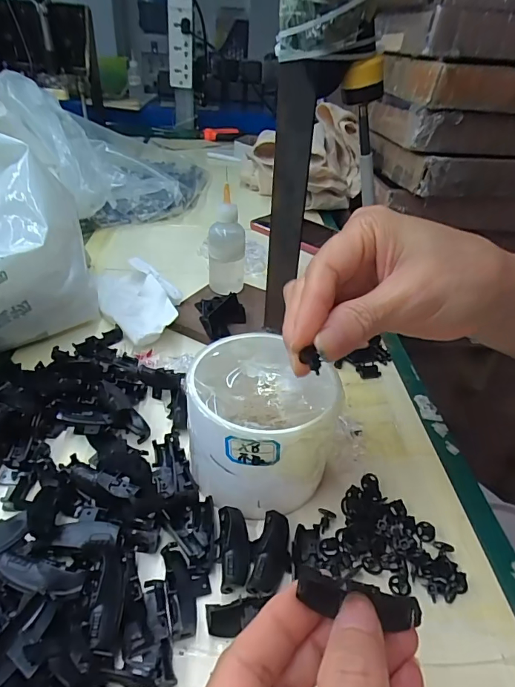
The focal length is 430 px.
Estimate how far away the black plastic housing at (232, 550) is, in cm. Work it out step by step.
Opposite edges: (229, 506), (233, 592)
Physical size ≈ 4.5 cm
Size in the image = √((233 − 229)² + (592 − 506)²) = 86 px
Distance from the camera = focal length × physical size ÷ size in the image = 430 × 4.5 ÷ 86 = 22.5 cm
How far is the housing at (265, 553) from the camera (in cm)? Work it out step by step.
Opposite edges: (274, 511), (265, 596)
Physical size ≈ 4.5 cm
Size in the image = √((274 − 265)² + (596 − 511)²) = 85 px
Distance from the camera = focal length × physical size ÷ size in the image = 430 × 4.5 ÷ 85 = 22.8 cm
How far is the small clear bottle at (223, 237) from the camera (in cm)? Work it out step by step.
Opposite edges: (226, 178), (226, 295)
Physical size ≈ 11.4 cm
Size in the image = 295 − 178 = 117 px
Distance from the camera = focal length × physical size ÷ size in the image = 430 × 11.4 ÷ 117 = 41.9 cm
